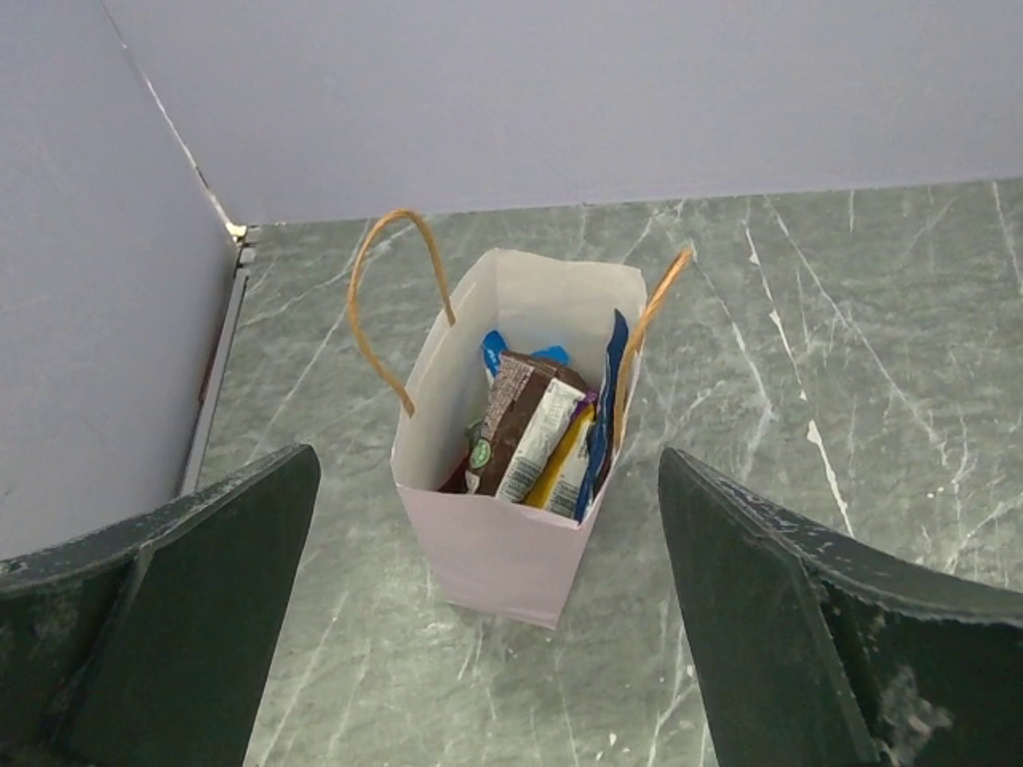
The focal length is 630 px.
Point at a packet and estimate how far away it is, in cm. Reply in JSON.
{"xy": [534, 398], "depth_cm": 35.4}
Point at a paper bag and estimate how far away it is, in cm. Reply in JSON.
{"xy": [502, 558], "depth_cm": 32.2}
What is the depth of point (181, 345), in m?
0.55
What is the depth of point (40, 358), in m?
0.39
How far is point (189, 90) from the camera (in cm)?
54.3
